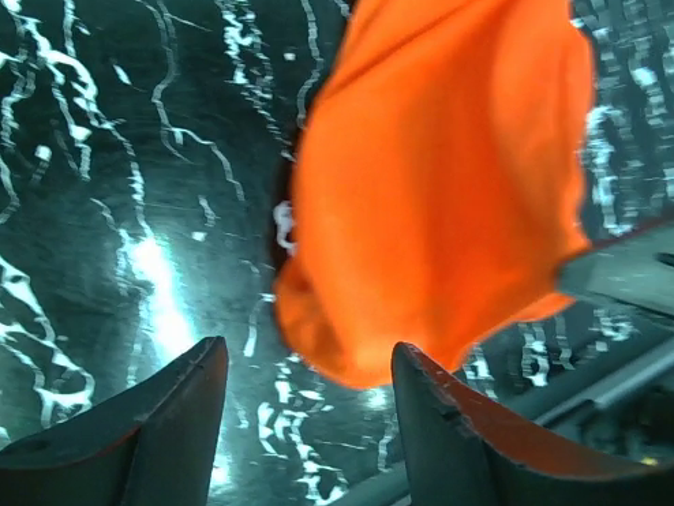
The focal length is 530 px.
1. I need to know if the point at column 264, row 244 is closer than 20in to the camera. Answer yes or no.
yes
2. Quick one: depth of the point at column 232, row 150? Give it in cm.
31.8cm
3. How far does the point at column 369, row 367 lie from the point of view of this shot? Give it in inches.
12.8in
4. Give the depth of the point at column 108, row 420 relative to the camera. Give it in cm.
8.5cm
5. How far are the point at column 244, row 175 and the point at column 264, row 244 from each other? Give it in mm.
43mm
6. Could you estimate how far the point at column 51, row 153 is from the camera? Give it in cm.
27.0cm
